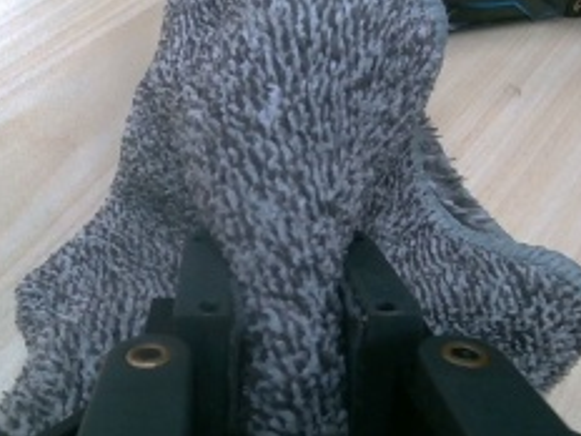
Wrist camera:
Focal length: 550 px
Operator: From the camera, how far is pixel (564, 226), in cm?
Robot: 17.7 centimetres
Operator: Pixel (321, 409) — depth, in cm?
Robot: 7.9 centimetres
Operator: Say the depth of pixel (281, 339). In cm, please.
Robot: 8.0 centimetres
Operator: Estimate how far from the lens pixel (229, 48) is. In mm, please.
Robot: 92 millimetres
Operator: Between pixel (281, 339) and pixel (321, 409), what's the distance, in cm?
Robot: 1.2 centimetres
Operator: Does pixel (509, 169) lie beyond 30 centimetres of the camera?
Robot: no
